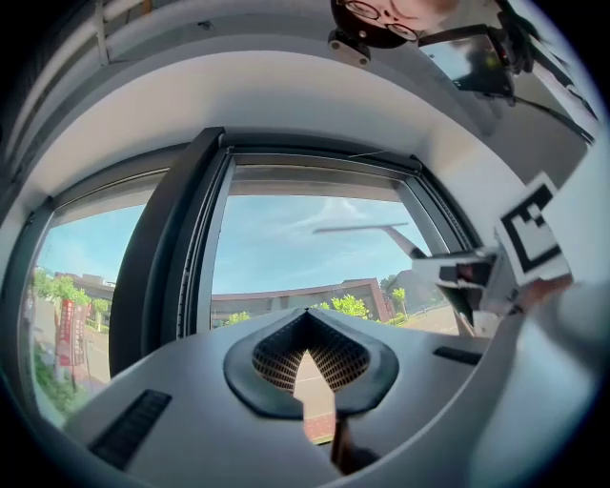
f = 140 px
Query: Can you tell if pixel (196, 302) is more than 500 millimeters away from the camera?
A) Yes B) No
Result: B
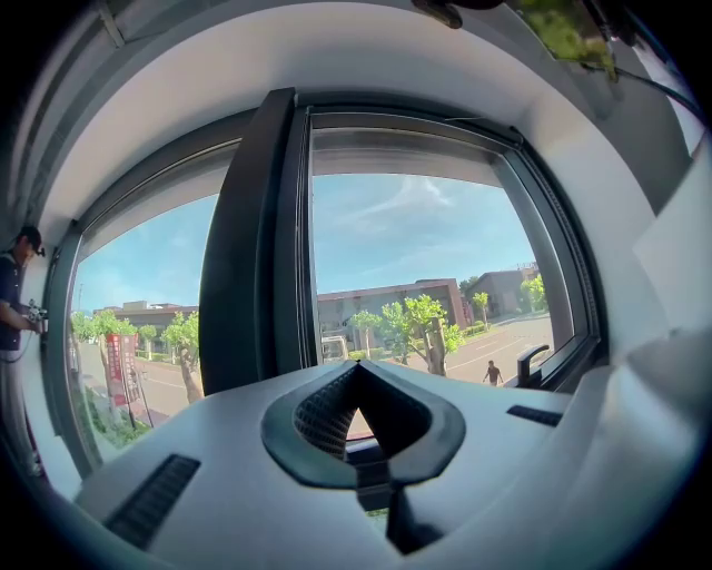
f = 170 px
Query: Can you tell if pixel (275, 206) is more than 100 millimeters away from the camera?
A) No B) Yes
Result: B
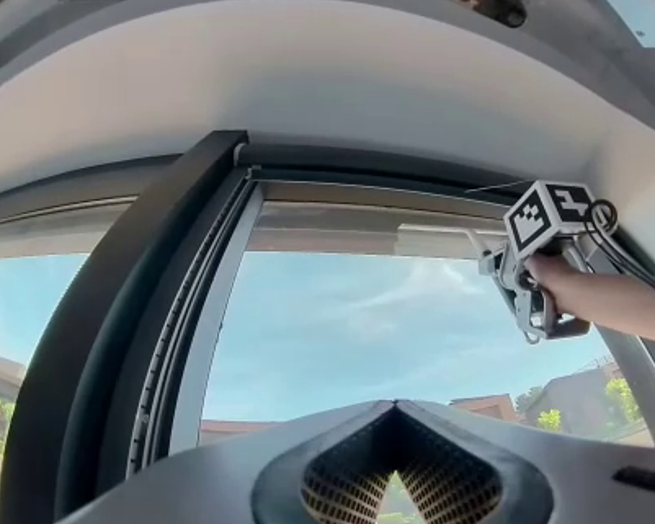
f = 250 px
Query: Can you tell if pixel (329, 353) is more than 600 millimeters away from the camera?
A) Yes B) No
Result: B
